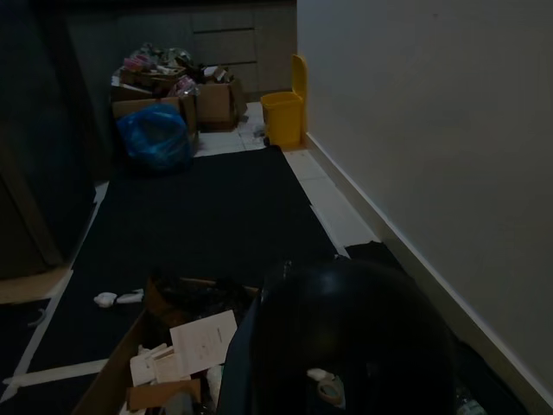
1. What's the depth to pixel (232, 301)? Answer in centimeters. Round it. Tell me briefly.
Roughly 73 cm.
2. From where the camera stands, is pixel (225, 309) or pixel (407, 271) closer? Answer in a sentence.
Pixel (225, 309) is closest.
3. Where along the depth axis is pixel (471, 167), counting from the camera? Answer in centimeters. Round it. Answer in a sentence.
It's 72 cm away.
